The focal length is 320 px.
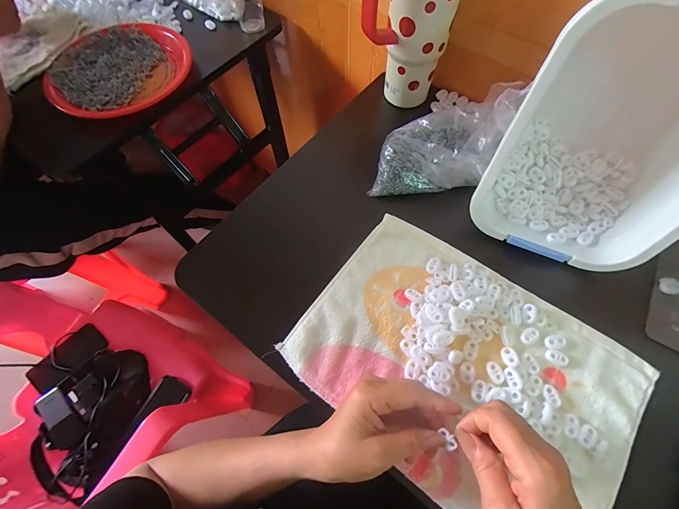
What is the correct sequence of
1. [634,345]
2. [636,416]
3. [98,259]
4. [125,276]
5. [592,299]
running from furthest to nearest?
[125,276], [98,259], [592,299], [634,345], [636,416]

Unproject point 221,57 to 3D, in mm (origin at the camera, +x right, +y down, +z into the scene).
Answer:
(-221, -368, 603)

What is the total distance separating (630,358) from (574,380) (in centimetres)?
7.1

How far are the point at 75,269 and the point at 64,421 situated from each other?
39.8 cm

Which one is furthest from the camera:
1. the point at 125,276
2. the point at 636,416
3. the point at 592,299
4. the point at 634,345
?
the point at 125,276

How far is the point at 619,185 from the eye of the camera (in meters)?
0.40

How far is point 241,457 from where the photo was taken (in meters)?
0.32

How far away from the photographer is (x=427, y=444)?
0.27 meters

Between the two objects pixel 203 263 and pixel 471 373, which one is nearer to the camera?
pixel 471 373

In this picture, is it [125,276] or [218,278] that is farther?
[125,276]

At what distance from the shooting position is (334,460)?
0.27 meters

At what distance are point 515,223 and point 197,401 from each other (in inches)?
29.10

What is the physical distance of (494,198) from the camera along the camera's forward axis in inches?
16.49

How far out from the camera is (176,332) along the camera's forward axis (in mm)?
840

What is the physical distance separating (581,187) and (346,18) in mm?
464

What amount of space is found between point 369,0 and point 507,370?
0.44 metres

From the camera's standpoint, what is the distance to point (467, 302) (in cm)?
35.3

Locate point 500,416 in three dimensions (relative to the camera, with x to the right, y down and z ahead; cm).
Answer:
(12.0, 12.1, 24.1)

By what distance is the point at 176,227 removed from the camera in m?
0.90

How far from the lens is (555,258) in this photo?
1.287ft

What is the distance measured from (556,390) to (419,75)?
440 mm

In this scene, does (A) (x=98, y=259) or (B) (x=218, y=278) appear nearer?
(B) (x=218, y=278)

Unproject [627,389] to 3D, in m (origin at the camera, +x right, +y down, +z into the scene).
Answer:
(0.298, 0.140, 0.333)
